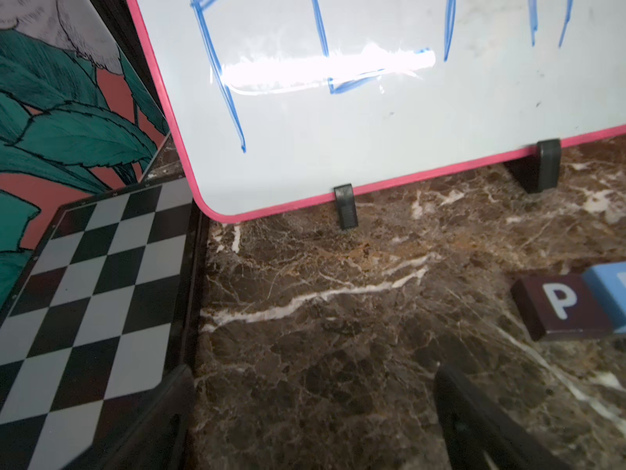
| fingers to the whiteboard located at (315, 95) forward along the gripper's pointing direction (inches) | 5 |
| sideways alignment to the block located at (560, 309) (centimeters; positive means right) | +13 |
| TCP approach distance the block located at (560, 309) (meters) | 0.04 |
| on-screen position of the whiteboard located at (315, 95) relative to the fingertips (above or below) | above |
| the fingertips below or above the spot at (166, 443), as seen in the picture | above |
